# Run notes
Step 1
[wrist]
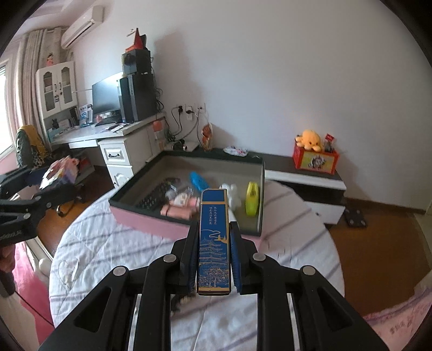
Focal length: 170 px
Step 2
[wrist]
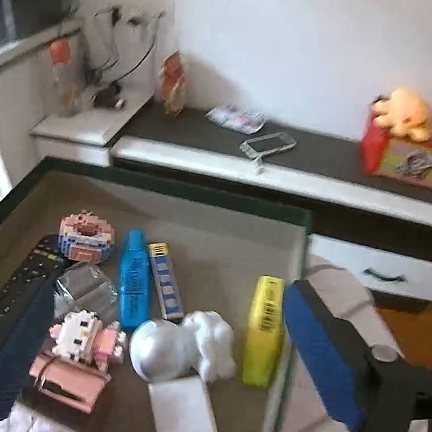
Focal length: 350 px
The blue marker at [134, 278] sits twenty-eight centimetres from the camera.
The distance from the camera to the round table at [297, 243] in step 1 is twenty-four centimetres.
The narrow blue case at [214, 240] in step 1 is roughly two centimetres across.
